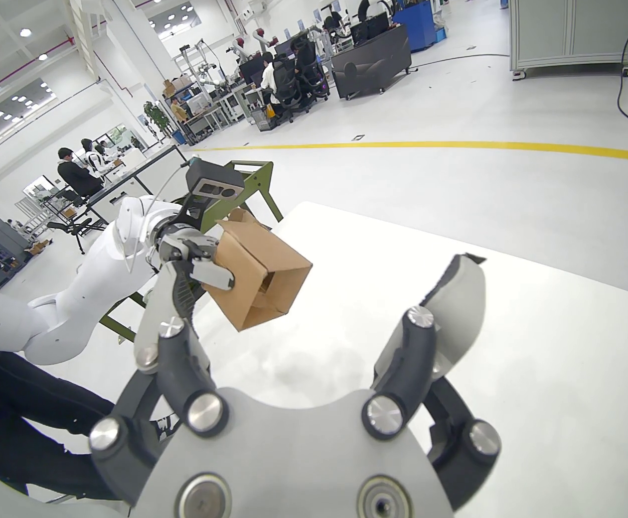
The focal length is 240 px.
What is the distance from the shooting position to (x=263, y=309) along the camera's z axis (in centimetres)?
29.2

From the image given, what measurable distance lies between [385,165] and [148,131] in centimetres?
648.4

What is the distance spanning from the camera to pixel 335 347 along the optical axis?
0.478 meters

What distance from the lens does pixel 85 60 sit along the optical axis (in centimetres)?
436.1

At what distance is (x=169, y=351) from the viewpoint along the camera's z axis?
0.077m

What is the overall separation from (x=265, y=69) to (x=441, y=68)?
272.2 cm

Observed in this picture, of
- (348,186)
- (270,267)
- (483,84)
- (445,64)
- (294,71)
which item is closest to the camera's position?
(270,267)

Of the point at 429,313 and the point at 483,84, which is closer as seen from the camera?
the point at 429,313

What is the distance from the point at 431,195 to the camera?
5.093ft

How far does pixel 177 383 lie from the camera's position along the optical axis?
69mm

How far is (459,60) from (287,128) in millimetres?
2701

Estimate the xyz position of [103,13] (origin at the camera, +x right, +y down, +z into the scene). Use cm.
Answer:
(-423.5, -499.3, 387.4)

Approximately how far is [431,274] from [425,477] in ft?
1.611

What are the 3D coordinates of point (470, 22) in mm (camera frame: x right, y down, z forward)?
(3142, -4679, 4248)

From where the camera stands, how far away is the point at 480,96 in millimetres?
2177

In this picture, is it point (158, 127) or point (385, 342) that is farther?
point (158, 127)

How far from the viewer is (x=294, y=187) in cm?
243.2

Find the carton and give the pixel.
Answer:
(262, 280)
